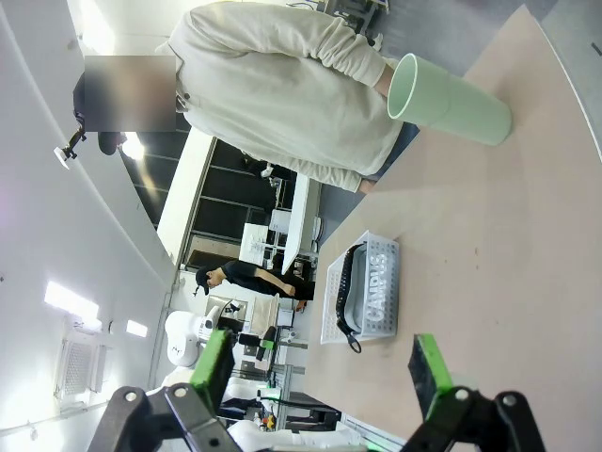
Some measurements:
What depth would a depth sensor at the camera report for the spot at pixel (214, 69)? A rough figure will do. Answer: 28 in.
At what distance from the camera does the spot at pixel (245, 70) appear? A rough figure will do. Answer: 28 in.
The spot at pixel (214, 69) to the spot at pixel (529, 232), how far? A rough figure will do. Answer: 27 in.
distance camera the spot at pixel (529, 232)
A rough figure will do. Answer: 12 in.
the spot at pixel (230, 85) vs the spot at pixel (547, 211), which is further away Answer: The spot at pixel (230, 85).
